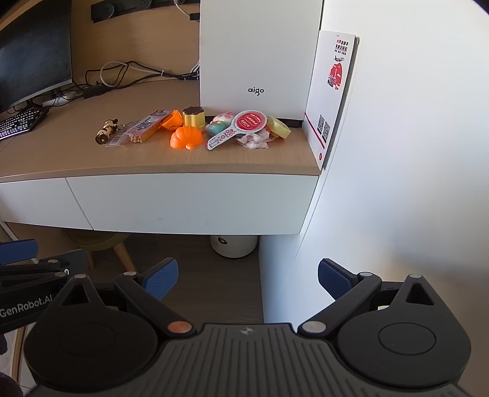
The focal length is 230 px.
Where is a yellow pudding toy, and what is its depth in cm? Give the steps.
Pixel: (193, 118)
Edges: (183, 118), (205, 117)
Size in pixels = √((205 − 183)² + (118 − 117)²) = 22 px
True size ≈ 4.0 cm
Depth = focal length × true size / size in pixels = 230 × 4.0 / 22 = 41.8 cm
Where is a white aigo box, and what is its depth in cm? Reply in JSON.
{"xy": [260, 58], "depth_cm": 34.4}
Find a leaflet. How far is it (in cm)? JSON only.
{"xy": [332, 92], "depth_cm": 28.5}
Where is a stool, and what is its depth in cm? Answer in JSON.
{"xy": [101, 241], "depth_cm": 78.7}
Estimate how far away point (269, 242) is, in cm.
85.9
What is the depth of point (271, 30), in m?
0.30
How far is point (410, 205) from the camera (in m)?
0.16
